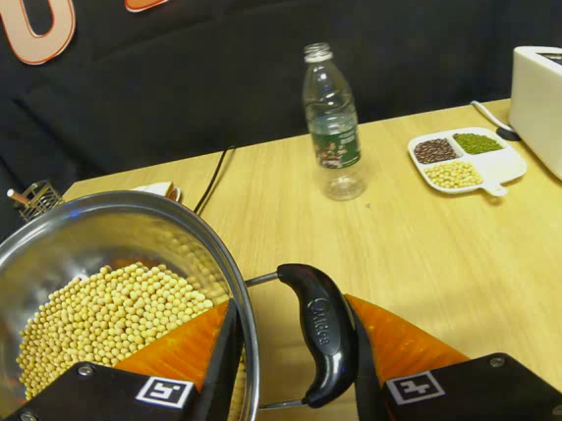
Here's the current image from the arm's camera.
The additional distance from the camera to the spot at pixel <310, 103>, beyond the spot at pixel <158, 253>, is 114 mm.
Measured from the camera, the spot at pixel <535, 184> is 310 mm away.
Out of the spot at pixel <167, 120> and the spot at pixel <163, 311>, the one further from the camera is the spot at pixel <167, 120>.
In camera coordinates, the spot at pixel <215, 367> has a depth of 90 mm.
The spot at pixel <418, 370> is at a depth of 79 mm.
